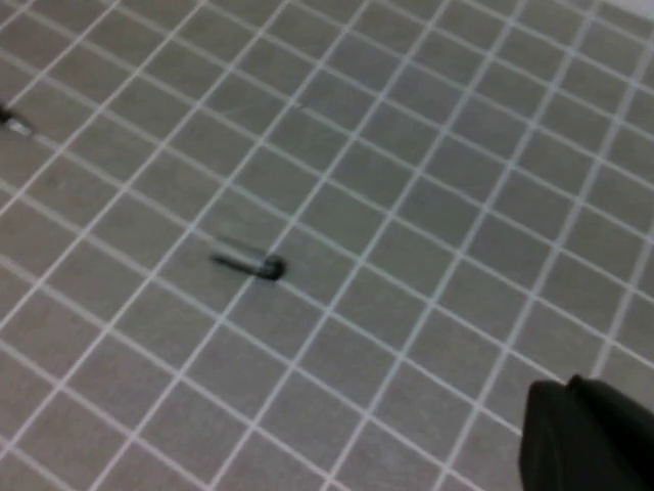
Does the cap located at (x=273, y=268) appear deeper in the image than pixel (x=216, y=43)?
no
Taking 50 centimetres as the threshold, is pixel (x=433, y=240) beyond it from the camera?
no
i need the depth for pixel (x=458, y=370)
34.9 centimetres
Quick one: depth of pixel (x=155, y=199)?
37.8 centimetres
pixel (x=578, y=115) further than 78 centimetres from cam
no
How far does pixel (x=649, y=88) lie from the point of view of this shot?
44.2 centimetres
